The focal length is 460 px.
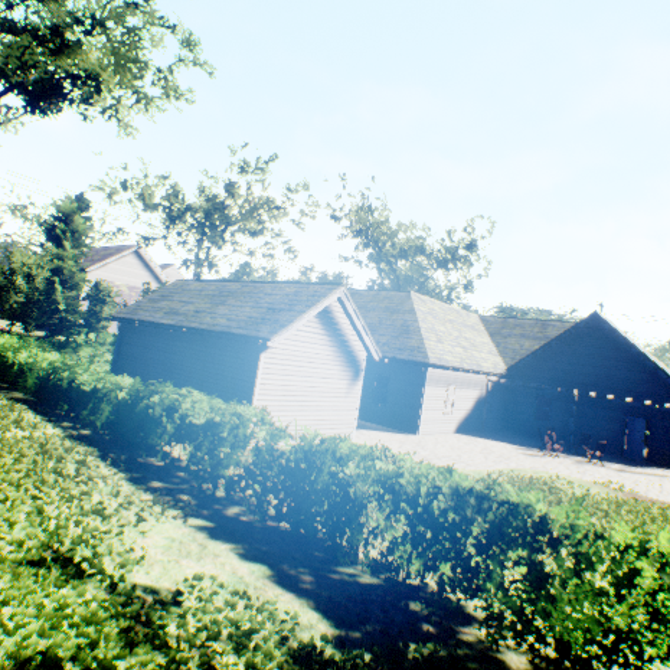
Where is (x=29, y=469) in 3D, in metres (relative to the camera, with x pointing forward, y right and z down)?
(9.14, -5.61, 2.44)

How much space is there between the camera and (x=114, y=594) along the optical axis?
536 centimetres

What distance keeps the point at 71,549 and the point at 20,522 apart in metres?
1.15

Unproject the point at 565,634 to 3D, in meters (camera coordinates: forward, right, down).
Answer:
(5.14, 2.56, 3.29)

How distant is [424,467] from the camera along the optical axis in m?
7.71

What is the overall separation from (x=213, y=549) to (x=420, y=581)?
3153 millimetres

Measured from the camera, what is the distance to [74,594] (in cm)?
514

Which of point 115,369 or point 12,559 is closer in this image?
point 12,559

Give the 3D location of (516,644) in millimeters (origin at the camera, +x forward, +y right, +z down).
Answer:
(5724, 2228, 3750)

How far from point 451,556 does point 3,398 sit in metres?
15.7

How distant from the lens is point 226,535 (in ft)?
26.3

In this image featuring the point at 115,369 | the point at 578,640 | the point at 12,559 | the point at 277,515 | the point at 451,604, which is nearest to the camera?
the point at 578,640

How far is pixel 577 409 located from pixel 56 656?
2765 centimetres

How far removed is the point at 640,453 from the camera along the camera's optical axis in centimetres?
2356

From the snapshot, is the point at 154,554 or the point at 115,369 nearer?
the point at 154,554

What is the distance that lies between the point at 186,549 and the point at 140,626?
222 cm

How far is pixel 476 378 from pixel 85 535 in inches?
879

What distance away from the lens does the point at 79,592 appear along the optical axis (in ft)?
17.2

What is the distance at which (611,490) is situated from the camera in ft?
51.9

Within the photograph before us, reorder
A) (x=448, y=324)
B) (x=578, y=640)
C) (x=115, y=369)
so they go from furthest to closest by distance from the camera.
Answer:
(x=448, y=324)
(x=115, y=369)
(x=578, y=640)

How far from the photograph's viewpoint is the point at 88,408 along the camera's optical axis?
1425 centimetres

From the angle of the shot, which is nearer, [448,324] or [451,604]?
[451,604]

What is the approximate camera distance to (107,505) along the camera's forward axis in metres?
8.22
